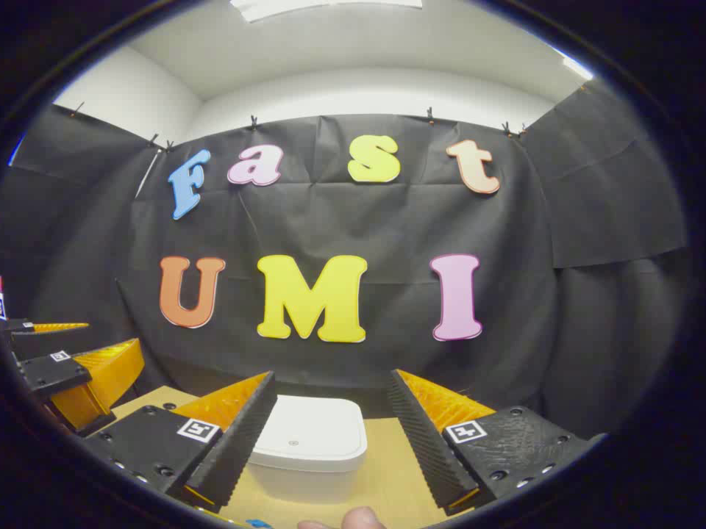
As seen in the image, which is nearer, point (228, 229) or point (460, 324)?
point (460, 324)

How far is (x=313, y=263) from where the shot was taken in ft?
2.407

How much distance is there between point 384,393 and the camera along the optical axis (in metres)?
0.638

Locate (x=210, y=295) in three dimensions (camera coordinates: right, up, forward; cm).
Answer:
(-49.9, -12.3, 70.9)

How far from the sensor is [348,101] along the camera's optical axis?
94.2 cm

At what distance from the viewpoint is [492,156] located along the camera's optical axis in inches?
29.40

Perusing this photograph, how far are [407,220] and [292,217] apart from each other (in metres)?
0.393

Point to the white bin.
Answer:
(309,448)

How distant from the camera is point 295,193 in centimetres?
80.3

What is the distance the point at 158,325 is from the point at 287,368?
1.903 ft

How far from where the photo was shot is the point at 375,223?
76.3 cm

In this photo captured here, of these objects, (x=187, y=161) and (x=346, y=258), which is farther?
(x=187, y=161)

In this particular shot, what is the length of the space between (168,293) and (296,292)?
54.2 centimetres

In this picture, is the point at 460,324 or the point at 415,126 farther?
the point at 415,126

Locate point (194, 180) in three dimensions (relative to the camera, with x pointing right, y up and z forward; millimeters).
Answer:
(-712, 449, 824)

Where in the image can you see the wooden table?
(389, 469)

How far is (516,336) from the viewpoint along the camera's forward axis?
0.618 m

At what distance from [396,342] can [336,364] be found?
19.8 centimetres

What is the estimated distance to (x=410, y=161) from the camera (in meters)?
0.802
